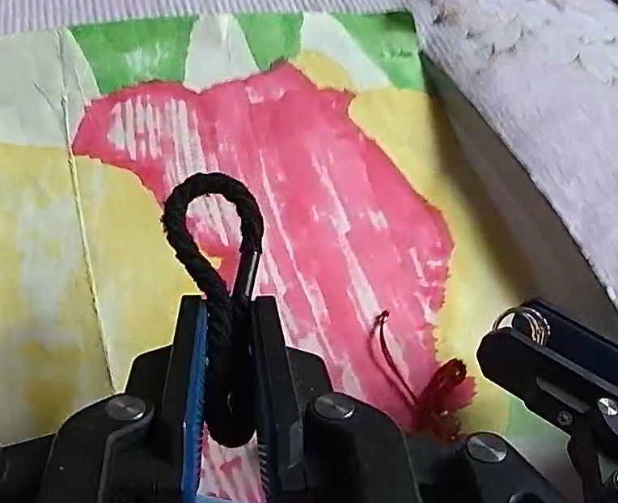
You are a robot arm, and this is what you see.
Operator: What distance is the surface at (290, 304) from the camera at?
A) 18.0 cm
B) 6.8 cm
C) 29.2 cm
D) 11.1 cm
Robot: A
Operator: quick q: the surface at (462, 421) under 7 cm from the cam?
A) No
B) Yes
Robot: A
Operator: What's the distance from my viewpoint to the surface at (31, 241)?
A) 8.7 cm
B) 29.5 cm
C) 16.0 cm
Robot: C
Operator: Say the depth of the surface at (522, 333).
A) 7.6 cm
B) 15.0 cm
Robot: B
Operator: How far would I have to move to get from the surface at (462, 421) to the surface at (290, 304) in a straight line?
A) 7.8 cm
B) 2.2 cm
C) 1.1 cm
D) 4.1 cm
Robot: A
Operator: Say the depth of the surface at (282, 496).
A) 6.9 cm
B) 10.2 cm
Robot: A
Operator: Which is nearer to the camera, would you say: the surface at (317, 66) or the surface at (62, 219)?
A) the surface at (317, 66)
B) the surface at (62, 219)
Robot: B
